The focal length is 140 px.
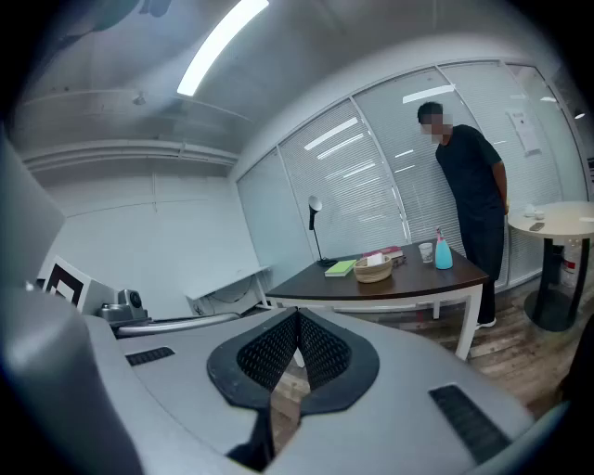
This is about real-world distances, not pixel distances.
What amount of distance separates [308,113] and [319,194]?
41.61 inches

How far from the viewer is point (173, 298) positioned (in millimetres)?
1335

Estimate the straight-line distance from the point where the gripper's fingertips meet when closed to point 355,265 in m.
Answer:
0.70

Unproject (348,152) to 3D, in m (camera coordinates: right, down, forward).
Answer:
(0.525, -0.876, 1.260)

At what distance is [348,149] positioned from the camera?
1252 millimetres

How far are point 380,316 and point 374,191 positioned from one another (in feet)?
4.24

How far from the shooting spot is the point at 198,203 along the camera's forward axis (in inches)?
75.54

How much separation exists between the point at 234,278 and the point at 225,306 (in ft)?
1.34

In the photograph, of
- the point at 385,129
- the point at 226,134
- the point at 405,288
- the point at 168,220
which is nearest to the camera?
the point at 405,288

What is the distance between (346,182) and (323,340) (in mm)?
1490

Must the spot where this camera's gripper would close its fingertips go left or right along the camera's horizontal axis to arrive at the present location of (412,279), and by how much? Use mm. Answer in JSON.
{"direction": "right", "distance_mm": 516}

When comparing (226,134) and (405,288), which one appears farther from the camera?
(226,134)

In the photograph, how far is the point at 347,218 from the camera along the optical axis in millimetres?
1393

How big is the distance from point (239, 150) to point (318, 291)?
8.540 feet

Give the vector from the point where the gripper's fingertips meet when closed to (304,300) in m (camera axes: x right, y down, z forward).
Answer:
(0.050, 0.291, 0.631)

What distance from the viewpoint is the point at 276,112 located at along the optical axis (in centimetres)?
162.8

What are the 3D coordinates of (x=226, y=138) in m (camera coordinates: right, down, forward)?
(-1.347, -1.908, 2.193)

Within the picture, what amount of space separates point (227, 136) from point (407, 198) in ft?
9.86

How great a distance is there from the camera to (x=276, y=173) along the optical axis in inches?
72.10

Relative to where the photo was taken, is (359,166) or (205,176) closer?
(359,166)

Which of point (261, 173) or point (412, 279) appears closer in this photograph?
point (412, 279)

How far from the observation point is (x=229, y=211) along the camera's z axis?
2.26 m

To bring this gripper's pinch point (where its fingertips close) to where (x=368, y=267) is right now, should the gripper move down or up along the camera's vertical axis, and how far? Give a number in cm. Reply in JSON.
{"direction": "down", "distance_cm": 9.0}

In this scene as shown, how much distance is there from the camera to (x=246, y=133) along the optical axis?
6.613 feet

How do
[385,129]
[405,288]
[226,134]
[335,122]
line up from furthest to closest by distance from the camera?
1. [226,134]
2. [335,122]
3. [385,129]
4. [405,288]

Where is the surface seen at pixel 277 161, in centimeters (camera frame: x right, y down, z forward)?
(-26.4, -104.8, 177.8)

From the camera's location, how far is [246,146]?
206.2 cm
